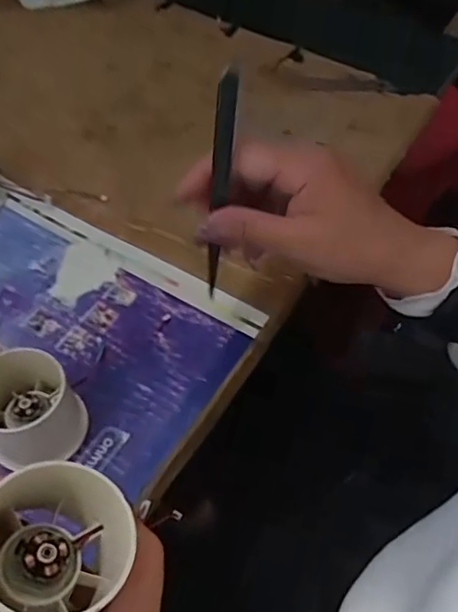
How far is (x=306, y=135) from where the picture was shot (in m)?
0.501

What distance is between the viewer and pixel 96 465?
0.324 m

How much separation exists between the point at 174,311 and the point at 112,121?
0.211m

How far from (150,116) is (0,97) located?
13.1 centimetres

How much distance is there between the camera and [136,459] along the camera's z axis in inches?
12.91

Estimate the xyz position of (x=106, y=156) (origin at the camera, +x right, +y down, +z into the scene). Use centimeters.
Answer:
(-10.1, -12.3, 47.4)

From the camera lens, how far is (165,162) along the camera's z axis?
47.3 centimetres

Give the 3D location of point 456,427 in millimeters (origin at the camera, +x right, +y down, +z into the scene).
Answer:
(165, 88, 397)

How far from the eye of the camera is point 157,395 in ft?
1.152

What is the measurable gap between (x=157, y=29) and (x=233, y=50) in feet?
0.277

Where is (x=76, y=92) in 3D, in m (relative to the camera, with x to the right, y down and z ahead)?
(-0.136, -0.190, 0.516)

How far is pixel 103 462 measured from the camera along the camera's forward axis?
1.068 ft

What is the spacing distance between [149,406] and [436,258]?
190 millimetres

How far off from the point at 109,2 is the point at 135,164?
0.257 metres

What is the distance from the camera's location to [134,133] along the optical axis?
49.8cm

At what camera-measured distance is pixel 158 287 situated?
1.315 ft

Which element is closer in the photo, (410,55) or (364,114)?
(364,114)

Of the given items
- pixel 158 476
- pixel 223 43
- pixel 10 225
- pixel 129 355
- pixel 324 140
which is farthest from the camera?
pixel 223 43

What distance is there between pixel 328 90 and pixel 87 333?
33.4 cm

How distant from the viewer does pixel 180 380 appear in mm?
357

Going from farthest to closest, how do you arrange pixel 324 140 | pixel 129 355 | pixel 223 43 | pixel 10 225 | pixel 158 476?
1. pixel 223 43
2. pixel 324 140
3. pixel 10 225
4. pixel 129 355
5. pixel 158 476

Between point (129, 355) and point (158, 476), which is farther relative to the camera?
point (129, 355)
